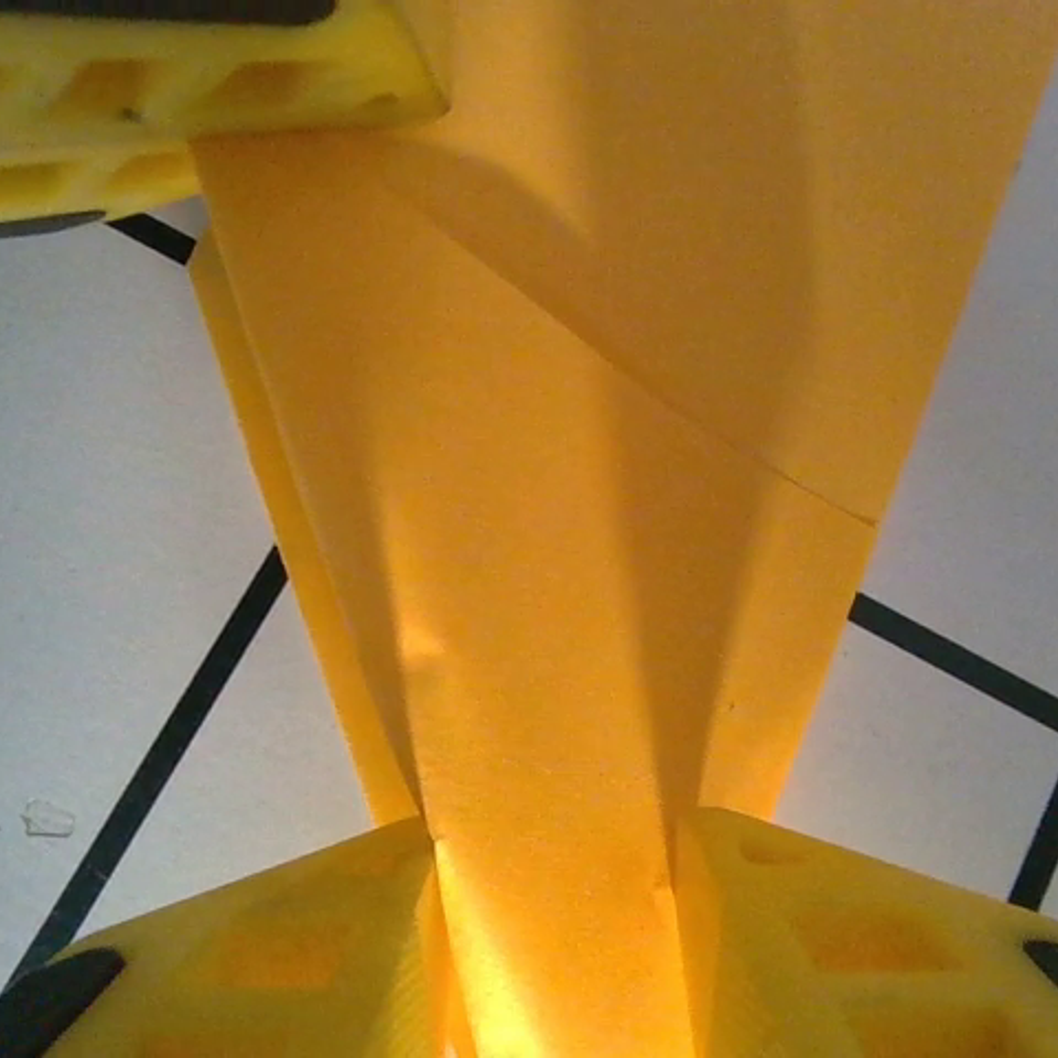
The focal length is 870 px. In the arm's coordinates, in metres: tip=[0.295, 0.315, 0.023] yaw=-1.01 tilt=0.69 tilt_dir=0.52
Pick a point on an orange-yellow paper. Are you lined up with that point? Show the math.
Orange-yellow paper: at (583, 351)
Spot straight below the gripper: (563, 852)
Error right in the picture ≈ 0.004 m
Error up in the picture ≈ 0.060 m
Picture right, in the arm's axes = (cos(yaw), sin(yaw)) = (cos(-1.01), sin(-1.01)) = (0.532, -0.847)
Picture up, in the arm's axes = (-sin(yaw), cos(yaw)) = (0.847, 0.532)
Move = error right × picture right + error up × picture up = 0.004 × (0.532, -0.847) + 0.060 × (0.847, 0.532) = (0.053, 0.029) m
New position = tip + move = (0.295, 0.315) + (0.053, 0.029) = (0.348, 0.344) m
Distance to move = √(0.053² + 0.029²) = 0.060 m
Lined up (within 0.02 m)? 0.060 ≥ 0.02, so no
